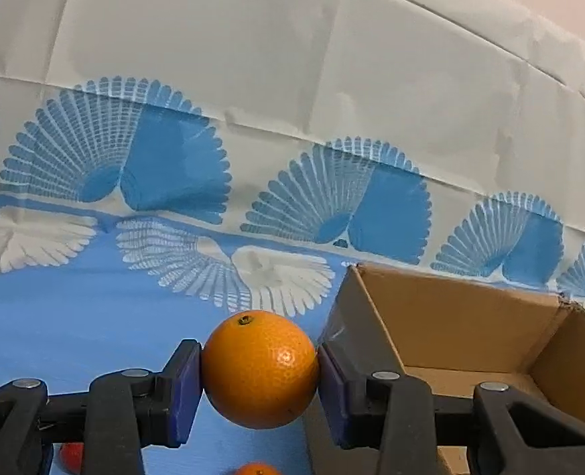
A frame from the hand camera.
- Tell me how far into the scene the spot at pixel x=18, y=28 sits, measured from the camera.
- 46 centimetres
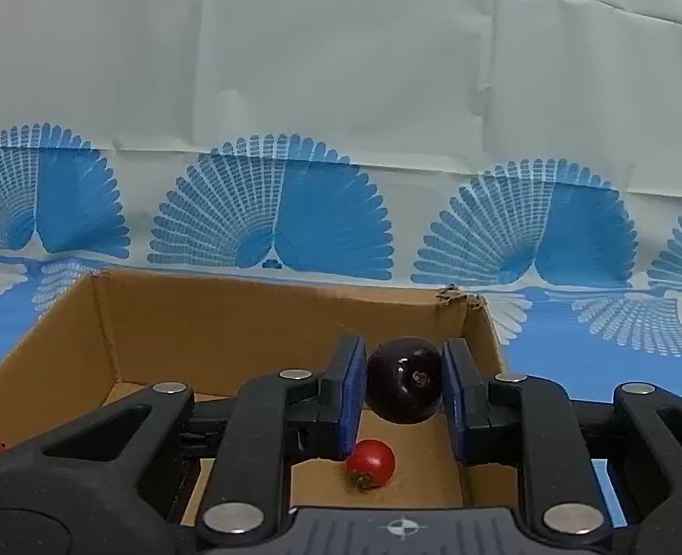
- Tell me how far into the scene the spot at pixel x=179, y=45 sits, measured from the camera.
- 59 centimetres
